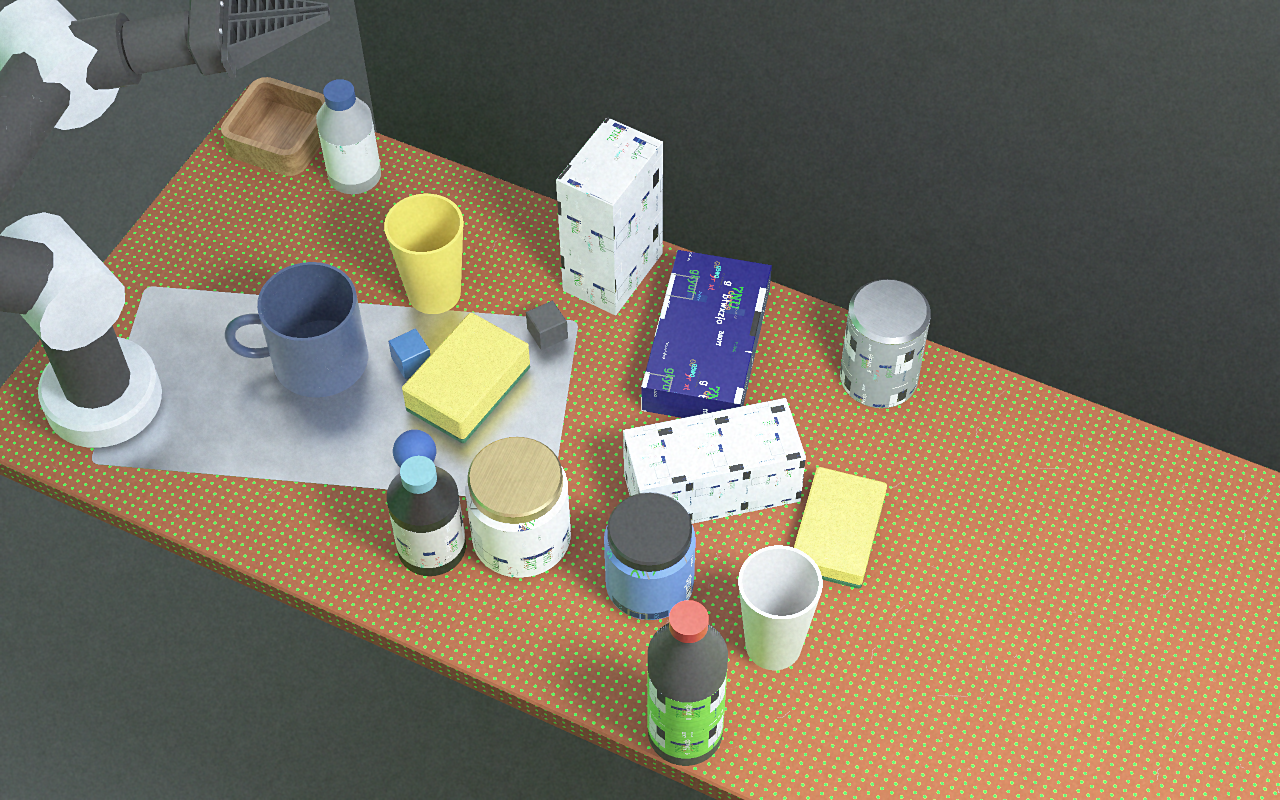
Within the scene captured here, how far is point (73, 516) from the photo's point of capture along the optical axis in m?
2.730

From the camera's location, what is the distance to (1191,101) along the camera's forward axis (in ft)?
5.893

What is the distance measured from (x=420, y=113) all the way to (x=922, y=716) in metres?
1.063

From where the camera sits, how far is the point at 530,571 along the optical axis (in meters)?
1.723

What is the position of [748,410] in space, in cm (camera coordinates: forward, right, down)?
(174.5, 9.7, 0.9)

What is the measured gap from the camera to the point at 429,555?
5.602 ft

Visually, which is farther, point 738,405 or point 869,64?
point 869,64

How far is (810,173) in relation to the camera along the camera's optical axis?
211.9 centimetres

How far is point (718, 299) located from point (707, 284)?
21 millimetres

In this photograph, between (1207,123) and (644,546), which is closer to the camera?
(644,546)

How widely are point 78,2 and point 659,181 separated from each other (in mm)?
1813

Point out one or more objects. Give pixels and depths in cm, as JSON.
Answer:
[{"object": "bottle", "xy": [348, 139], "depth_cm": 192.3}, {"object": "block", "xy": [409, 352], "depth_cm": 184.0}]

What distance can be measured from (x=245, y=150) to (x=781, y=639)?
2.579 feet

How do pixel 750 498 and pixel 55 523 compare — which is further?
pixel 55 523

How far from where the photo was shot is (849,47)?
6.378 ft

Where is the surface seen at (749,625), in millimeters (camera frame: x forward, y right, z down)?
(1627, 91, 188)

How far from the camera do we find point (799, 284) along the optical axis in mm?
2280

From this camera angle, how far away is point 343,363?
182.1 cm
